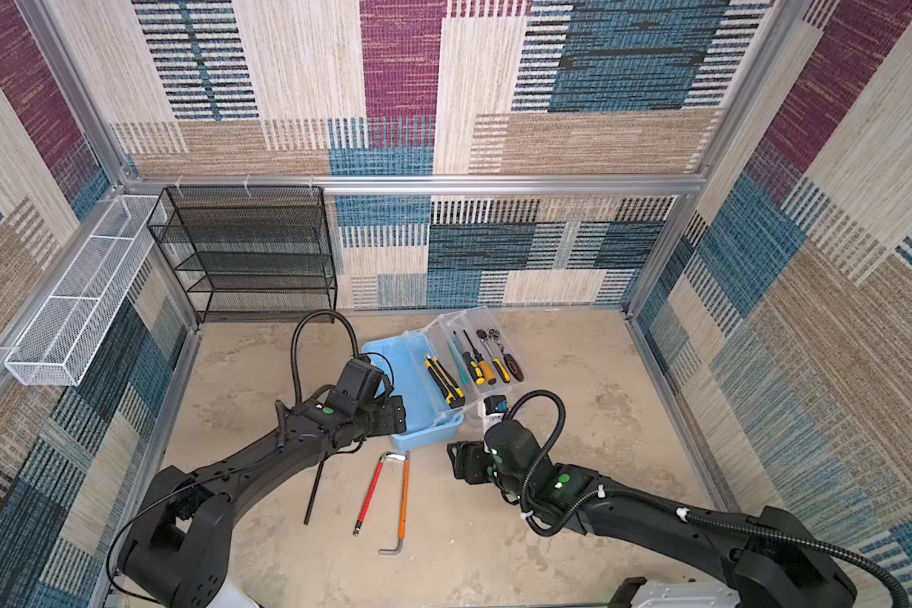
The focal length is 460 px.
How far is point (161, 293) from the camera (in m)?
1.132
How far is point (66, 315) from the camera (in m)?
0.762
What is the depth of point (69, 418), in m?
0.804
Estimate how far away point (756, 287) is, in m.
0.844
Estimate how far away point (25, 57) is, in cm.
71.9
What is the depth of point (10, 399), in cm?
68.4
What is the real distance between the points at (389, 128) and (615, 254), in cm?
64.5
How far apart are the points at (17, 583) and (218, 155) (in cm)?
81.0
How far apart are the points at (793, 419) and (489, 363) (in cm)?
51.9
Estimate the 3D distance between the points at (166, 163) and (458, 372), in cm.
74.4
